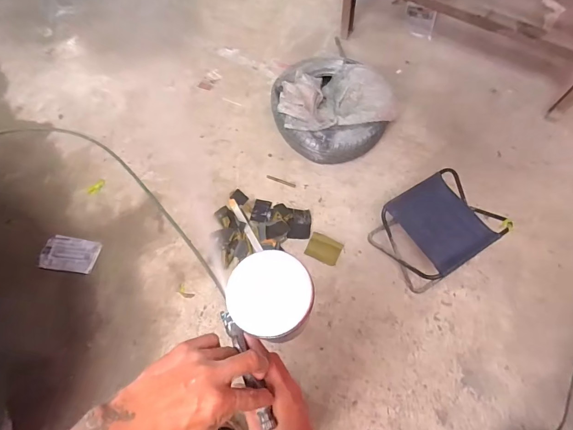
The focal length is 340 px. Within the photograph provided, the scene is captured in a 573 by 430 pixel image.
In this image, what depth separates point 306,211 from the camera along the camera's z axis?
1.49 m

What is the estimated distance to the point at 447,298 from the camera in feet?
4.36

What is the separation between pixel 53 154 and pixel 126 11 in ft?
3.41

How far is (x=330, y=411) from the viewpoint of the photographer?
118.5 cm

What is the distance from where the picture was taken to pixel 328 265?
4.567ft

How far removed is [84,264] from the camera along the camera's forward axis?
56.69 inches

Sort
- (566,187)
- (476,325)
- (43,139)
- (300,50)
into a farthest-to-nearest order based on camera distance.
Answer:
(300,50) > (43,139) > (566,187) > (476,325)

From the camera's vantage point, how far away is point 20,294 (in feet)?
4.38

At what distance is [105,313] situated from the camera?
134.2 cm

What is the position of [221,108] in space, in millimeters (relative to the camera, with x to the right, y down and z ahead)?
(-329, -541, 1736)

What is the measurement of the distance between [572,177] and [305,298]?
1.76 metres

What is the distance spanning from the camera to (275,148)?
5.378ft

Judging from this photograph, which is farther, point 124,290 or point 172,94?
point 172,94

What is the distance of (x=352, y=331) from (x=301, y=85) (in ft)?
3.55

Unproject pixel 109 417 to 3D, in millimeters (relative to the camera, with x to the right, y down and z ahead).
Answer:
(-149, 172, 292)

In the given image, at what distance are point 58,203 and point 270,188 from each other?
0.95 m

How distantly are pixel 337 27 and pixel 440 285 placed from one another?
5.068ft

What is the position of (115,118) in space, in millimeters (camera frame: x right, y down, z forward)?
(-858, -487, 1736)

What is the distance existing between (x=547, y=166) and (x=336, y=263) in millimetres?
1089

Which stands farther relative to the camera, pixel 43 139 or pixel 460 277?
pixel 43 139

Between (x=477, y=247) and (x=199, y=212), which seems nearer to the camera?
(x=477, y=247)

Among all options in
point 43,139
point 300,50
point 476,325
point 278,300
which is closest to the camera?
point 278,300

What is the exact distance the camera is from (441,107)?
5.383ft
